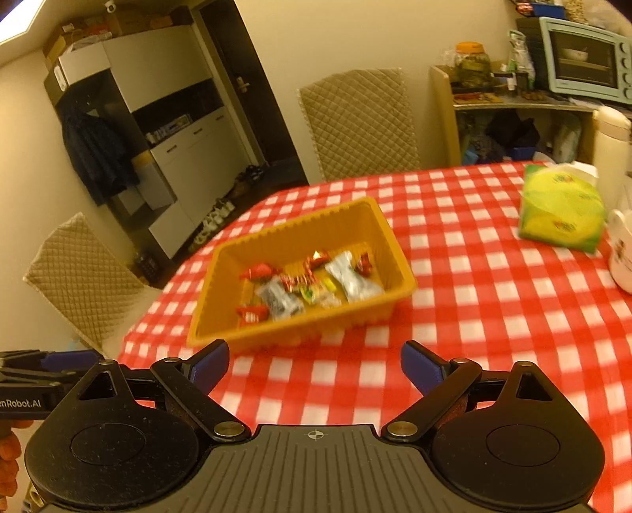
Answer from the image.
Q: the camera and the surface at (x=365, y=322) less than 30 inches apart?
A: yes
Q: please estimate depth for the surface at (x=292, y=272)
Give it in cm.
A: 46.8 centimetres
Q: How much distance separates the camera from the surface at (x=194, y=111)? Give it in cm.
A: 247.3 centimetres
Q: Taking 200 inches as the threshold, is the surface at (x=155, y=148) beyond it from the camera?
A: no
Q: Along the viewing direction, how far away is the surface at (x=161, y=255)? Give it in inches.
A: 83.3 inches
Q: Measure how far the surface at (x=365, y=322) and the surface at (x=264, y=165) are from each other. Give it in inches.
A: 125.8 inches
